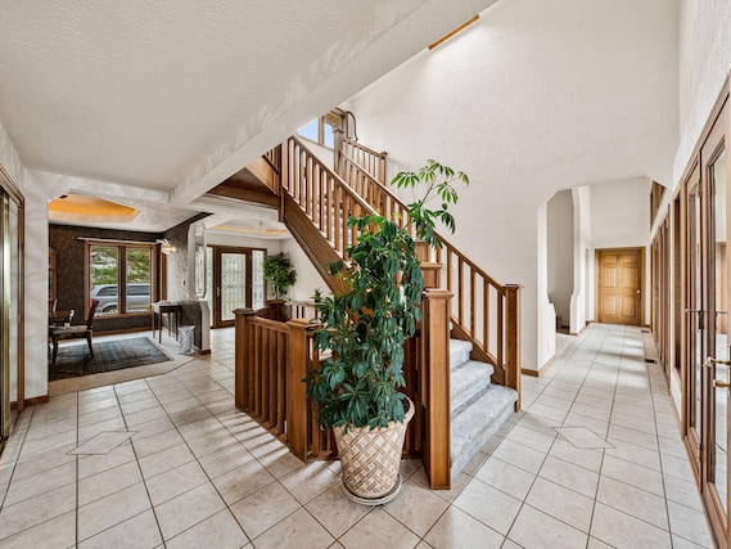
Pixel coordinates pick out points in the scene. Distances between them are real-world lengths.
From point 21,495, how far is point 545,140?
556cm

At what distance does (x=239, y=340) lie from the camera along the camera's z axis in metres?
3.17

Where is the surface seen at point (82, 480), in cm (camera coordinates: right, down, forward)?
(-182, 132, 204)

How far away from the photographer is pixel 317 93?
5.42ft

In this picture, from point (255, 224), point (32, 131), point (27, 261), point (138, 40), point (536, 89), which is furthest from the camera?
point (255, 224)

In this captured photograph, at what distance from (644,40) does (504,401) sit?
3927mm

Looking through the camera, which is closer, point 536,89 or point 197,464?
point 197,464

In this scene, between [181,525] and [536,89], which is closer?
[181,525]

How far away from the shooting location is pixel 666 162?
10.6 feet

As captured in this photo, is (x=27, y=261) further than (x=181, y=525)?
Yes

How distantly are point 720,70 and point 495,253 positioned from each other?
9.07ft

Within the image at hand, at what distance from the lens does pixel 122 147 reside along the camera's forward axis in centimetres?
266

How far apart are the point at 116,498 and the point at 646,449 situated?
362cm

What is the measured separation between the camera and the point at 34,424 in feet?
9.21

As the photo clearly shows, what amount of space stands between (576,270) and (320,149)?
592 cm

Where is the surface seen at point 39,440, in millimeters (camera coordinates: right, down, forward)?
(-2614, 1327, 2546)

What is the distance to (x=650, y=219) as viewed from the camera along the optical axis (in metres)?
6.82

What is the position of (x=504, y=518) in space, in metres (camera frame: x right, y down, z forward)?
(0.75, 1.32, 1.68)

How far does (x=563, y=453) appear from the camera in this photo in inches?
90.2

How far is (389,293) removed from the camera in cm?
179

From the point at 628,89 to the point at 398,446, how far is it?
422 centimetres

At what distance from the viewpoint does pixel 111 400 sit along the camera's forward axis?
132 inches

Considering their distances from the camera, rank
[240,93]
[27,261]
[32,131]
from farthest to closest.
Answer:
[27,261]
[32,131]
[240,93]
